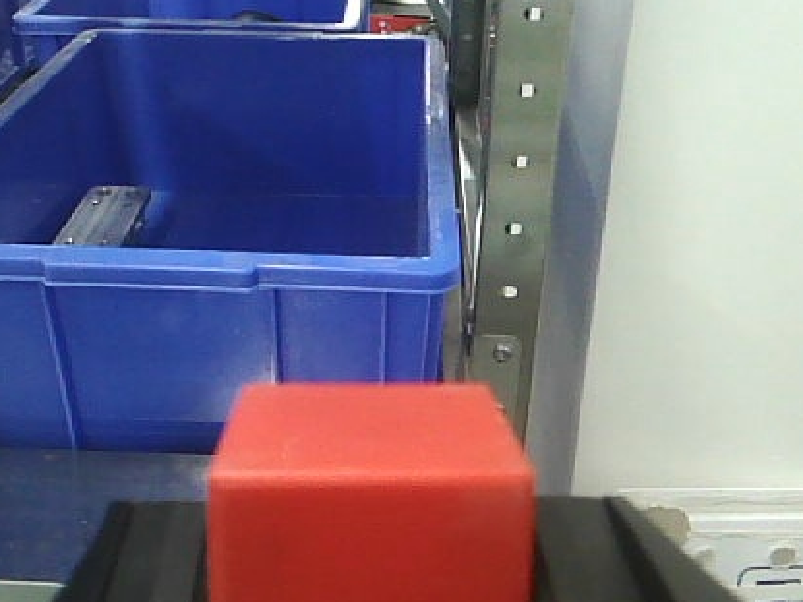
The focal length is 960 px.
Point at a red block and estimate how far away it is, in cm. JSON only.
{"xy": [372, 519], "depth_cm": 8.9}
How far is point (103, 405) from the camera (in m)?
0.592
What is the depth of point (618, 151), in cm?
72.0
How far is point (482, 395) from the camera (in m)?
0.112
